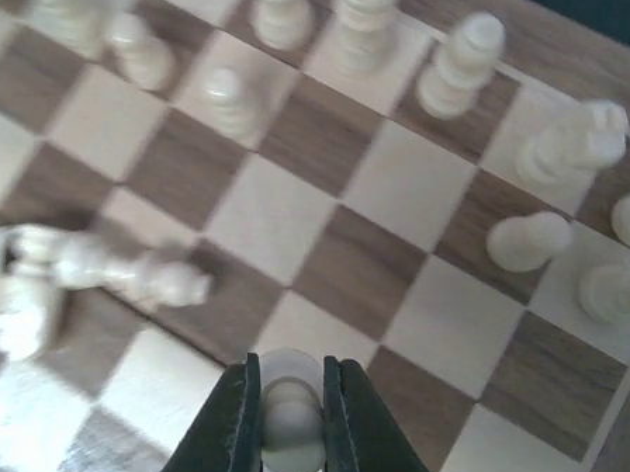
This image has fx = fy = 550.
Q1. Using depth, how far is the spot at pixel (11, 385) from the spot at pixel (288, 69)?
A1. approximately 13 cm

Q2. If you stretched a string from the spot at pixel (558, 266) straight to the spot at pixel (165, 17), how long would it be?
A2. approximately 14 cm

Q3. Does the spot at pixel (30, 120) lie beyond 7 cm of the camera?
A3. yes

Q4. What depth would a depth sensor at the camera report for the spot at pixel (293, 187)?
A4. approximately 17 cm

